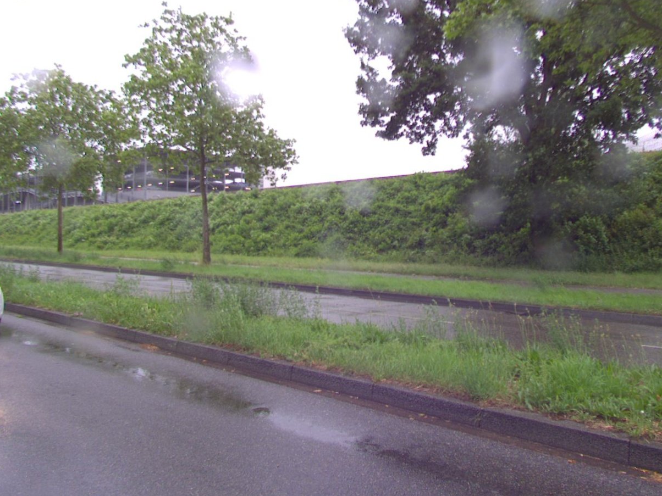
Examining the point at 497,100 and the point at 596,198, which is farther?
the point at 596,198

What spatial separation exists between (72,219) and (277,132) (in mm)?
56247

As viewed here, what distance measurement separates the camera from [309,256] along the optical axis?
34152mm

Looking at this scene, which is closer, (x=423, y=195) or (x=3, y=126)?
(x=3, y=126)

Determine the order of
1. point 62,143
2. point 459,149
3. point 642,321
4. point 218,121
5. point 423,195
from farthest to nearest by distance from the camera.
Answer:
point 459,149
point 423,195
point 62,143
point 218,121
point 642,321

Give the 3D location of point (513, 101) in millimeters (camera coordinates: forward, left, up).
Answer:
(19899, -6753, 5263)

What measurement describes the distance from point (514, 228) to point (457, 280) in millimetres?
8401

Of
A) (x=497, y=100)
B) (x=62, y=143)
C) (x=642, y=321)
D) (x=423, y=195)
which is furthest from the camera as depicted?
(x=423, y=195)

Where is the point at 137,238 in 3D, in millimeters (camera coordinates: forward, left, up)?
(52706, 18429, 952)

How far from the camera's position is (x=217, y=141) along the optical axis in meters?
20.6

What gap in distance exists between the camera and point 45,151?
30163 millimetres

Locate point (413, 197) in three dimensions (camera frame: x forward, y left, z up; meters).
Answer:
(35.64, -5.37, 3.24)

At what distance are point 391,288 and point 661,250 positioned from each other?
44.6ft

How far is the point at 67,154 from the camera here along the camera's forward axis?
29584mm

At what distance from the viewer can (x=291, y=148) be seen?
25.0 metres

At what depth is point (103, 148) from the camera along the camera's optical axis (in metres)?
34.5

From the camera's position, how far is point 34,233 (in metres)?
73.9

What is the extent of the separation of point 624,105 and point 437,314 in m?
12.6

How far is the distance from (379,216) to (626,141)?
1538 centimetres

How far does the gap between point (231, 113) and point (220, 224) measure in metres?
24.7

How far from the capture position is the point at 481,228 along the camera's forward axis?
24.3 meters

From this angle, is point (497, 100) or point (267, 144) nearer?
point (497, 100)

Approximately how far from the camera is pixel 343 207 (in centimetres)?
3797
